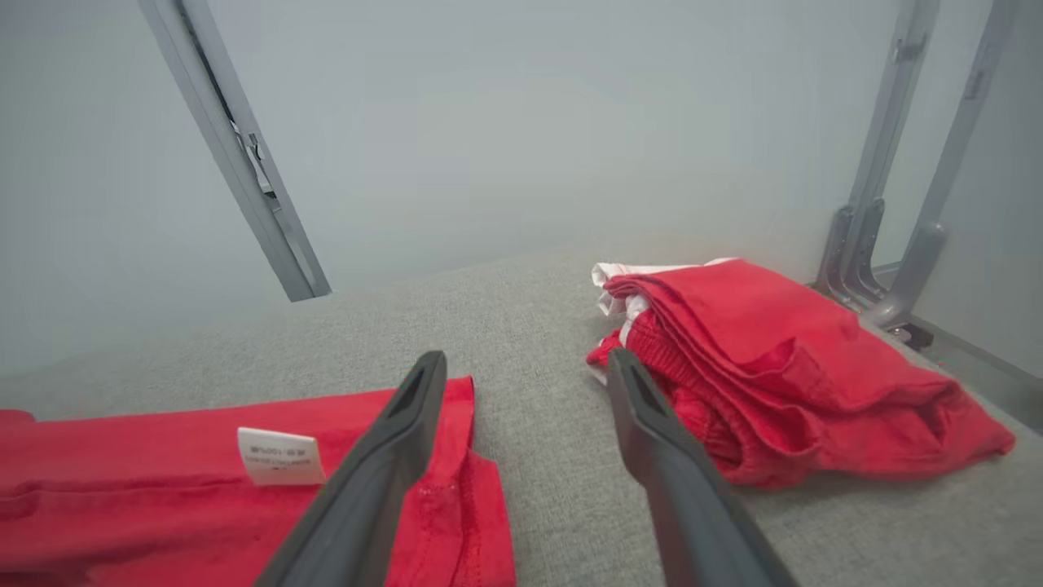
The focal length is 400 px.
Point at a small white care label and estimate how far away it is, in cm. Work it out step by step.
Position in the image: (280, 455)
Edge pixels: (241, 456), (319, 456)
Size in pixels = 319 - 241 = 78 px
Physical size ≈ 2.5 cm
Depth = focal length · physical size / size in pixels = 400 · 2.5 / 78 = 12.8 cm
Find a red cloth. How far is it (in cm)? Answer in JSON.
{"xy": [798, 396], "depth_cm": 14.7}
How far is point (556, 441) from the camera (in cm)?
20.3
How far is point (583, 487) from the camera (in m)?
0.181
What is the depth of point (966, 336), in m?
0.600
